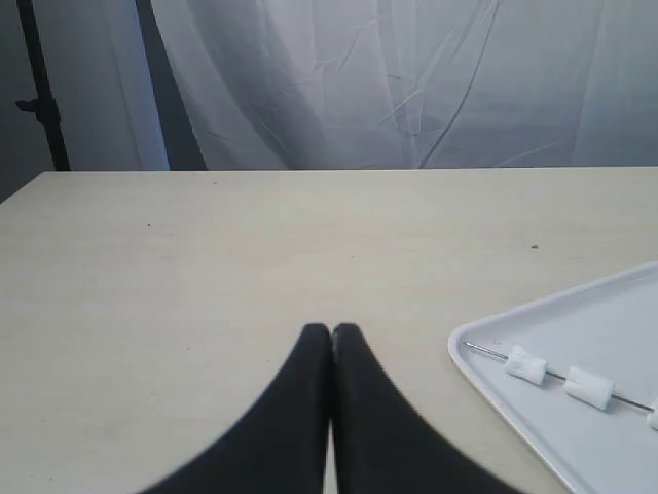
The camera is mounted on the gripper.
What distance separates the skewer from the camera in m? It's about 0.380 m away.
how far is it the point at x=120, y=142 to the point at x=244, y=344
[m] The distance is about 0.622 m.
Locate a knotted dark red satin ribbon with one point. There isn't a knotted dark red satin ribbon in this view.
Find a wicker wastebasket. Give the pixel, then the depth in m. This photo doesn't show any wicker wastebasket.
